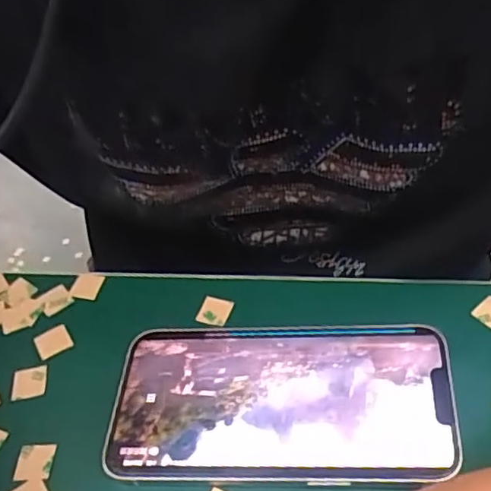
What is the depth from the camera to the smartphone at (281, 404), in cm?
25.2
